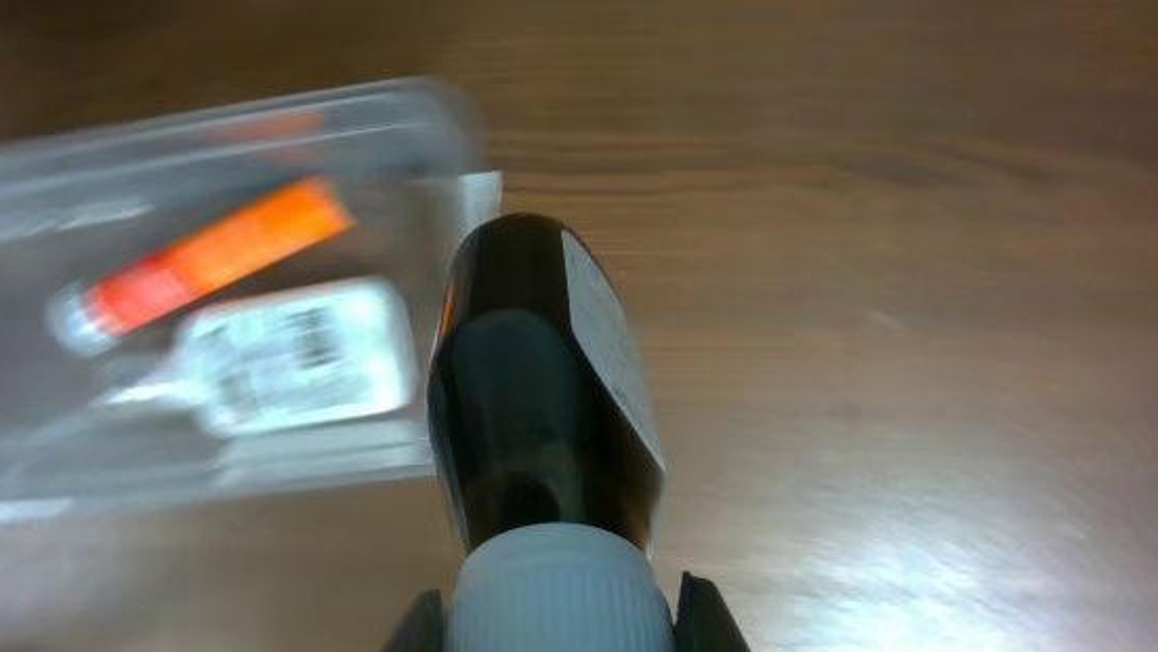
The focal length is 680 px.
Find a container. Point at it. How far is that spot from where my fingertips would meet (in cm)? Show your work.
Where the fingertips would meet: at (517, 626), depth ≈ 9.5 cm
Container: at (13, 430), depth ≈ 36.6 cm
Ahead = object depth − fingertip depth = 36.6 − 9.5 = 27.1 cm
Right of the fingertips ≈ -27.4 cm
Down from the fingertips ≈ -0.6 cm
Straight-line distance = √(ahead² + right² + down²) = √(27.1² + (-27.4)² + (-0.6)²) = 38.5 cm
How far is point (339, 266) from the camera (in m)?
0.333
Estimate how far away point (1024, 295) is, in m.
0.304
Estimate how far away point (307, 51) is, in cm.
32.0
